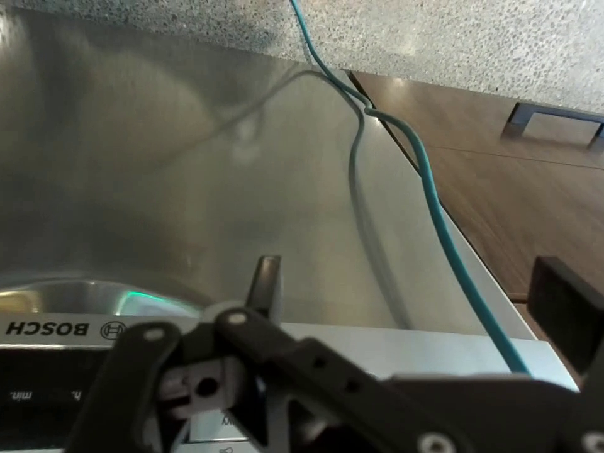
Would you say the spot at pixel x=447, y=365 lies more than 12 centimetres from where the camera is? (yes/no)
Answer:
Yes.
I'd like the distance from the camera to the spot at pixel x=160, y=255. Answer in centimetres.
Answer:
Maybe 31.7 centimetres.
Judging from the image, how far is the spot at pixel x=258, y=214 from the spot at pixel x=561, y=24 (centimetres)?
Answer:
Roughly 87.1 centimetres in a straight line.
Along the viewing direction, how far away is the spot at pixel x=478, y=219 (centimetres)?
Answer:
About 46.5 centimetres.
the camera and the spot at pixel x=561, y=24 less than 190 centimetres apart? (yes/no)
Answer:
Yes.
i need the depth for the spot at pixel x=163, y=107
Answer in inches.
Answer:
Close to 21.0 inches.
